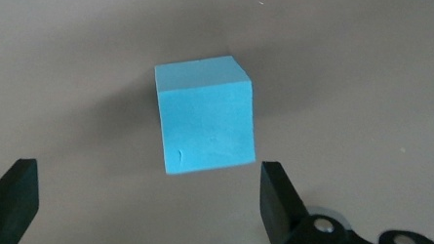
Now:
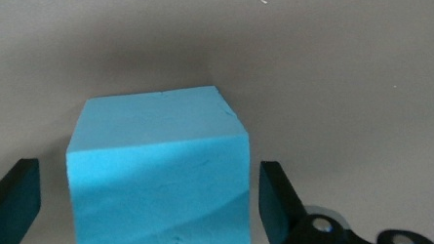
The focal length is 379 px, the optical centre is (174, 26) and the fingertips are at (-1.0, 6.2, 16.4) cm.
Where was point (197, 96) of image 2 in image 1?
[222, 61]
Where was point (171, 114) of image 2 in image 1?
[208, 72]
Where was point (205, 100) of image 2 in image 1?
[227, 63]
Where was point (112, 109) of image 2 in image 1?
[173, 71]
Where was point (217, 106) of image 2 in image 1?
[234, 67]
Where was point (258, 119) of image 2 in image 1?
[258, 75]
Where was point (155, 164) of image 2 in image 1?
[204, 98]
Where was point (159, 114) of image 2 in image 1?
[201, 73]
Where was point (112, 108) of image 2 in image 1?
[172, 71]
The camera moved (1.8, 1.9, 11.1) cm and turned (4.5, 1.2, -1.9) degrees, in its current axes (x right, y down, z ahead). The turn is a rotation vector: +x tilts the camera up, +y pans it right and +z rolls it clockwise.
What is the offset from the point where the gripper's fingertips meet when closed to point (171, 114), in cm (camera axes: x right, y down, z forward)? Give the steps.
Same point in image 1: (208, 72)
Lens distortion: small
Without the rotation = (208, 72) rotated by (-4.5, -1.2, 1.9) degrees = (198, 103)
Shift in x = 198 - 171 = 27 px
Pixels from centre = 198 - 174 = 24 px
Depth = (focal length * move right - pixels from centre * move ahead) / shift = (379 * 1.8 - 24 * 11.1) / 27 = (682.2 - 266.4) / 27 = 415.8 / 27 = 15.4 cm
Right of the camera = (x - centre x) * depth / focal length = (171 - 174) * 15.4 / 379 = -0.1 cm
Down from the camera = (y - centre y) * depth / focal length = (114 - 26) * 15.4 / 379 = 3.6 cm
Offset = (right, down, depth) - fingertips = (-0.1, 3.6, 15.4) - (-1.0, 6.2, 16.4) = (0.9, -2.6, -1.0) cm
If I closed now, would that point be between the fingertips? no
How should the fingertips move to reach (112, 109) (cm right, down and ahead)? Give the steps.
Same point in image 1: (173, 71)
Lens distortion: small
Without the rotation = (173, 71) rotated by (-4.5, -1.2, 1.9) degrees = (163, 101)
Shift in x = 163 - 112 = 51 px
Pixels from centre = 163 - 174 = -11 px
Depth = (focal length * move right - pixels from centre * move ahead) / shift = (379 * 1.8 - (-11) * 11.1) / 51 = (682.2 - (-122.1)) / 51 = 804.3 / 51 = 15.8 cm
Right of the camera = (x - centre x) * depth / focal length = (112 - 174) * 15.8 / 379 = -2.6 cm
Down from the camera = (y - centre y) * depth / focal length = (109 - 26) * 15.8 / 379 = 3.5 cm
Offset = (right, down, depth) - fingertips = (-2.6, 3.5, 15.8) - (-1.0, 6.2, 16.4) = (-1.6, -2.7, -0.6) cm
If I closed now, would that point be between the fingertips? no
